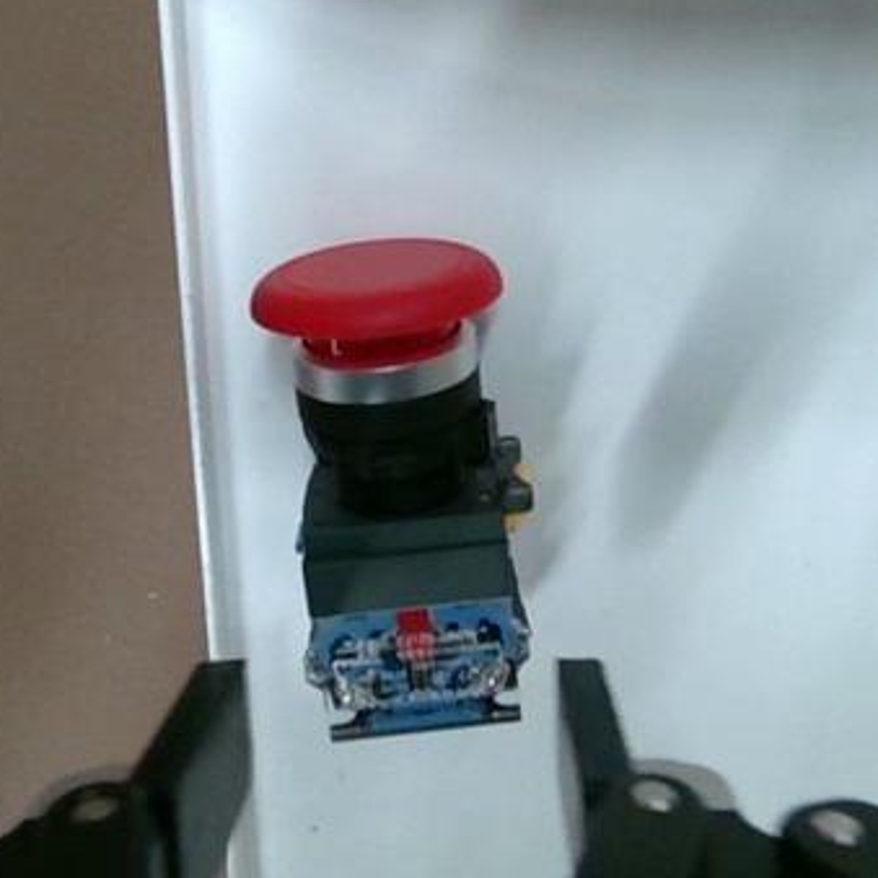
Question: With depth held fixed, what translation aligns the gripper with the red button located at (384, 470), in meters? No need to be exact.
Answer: Left by 0.00 m / up by 0.04 m

